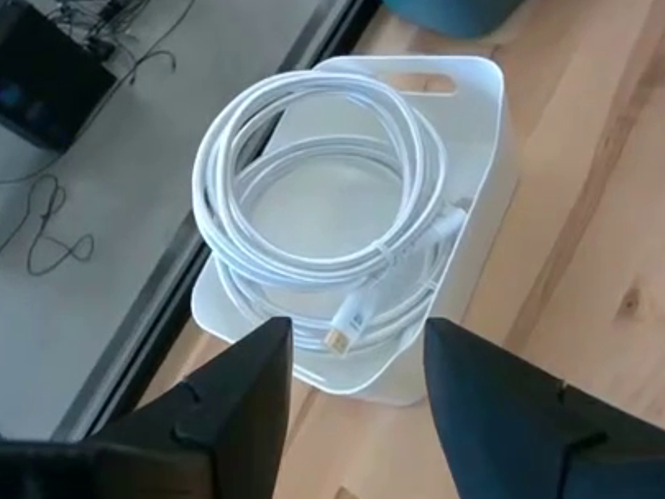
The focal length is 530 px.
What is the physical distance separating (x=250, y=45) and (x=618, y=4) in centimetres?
189.8

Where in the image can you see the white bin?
(475,160)

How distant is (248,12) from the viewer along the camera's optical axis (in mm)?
2171

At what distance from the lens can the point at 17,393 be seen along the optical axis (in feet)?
6.113

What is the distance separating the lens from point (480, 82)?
0.299 m

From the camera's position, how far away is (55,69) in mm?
2270

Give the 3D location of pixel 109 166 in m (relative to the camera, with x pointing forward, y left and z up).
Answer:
(2.182, 0.944, 0.350)

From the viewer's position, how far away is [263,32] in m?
2.065

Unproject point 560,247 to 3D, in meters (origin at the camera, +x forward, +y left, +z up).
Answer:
(0.312, -0.130, 0.001)

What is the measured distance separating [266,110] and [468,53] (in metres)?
0.174

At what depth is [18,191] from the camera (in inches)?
97.61

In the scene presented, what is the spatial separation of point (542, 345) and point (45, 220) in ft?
7.888

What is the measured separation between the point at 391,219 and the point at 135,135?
209.9 centimetres

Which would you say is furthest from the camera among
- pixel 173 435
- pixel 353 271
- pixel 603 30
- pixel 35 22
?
pixel 35 22

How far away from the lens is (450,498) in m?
0.284

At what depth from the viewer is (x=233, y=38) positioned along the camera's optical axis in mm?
2135

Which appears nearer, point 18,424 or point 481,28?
point 481,28

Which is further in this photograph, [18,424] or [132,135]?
[132,135]

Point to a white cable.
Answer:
(319, 192)
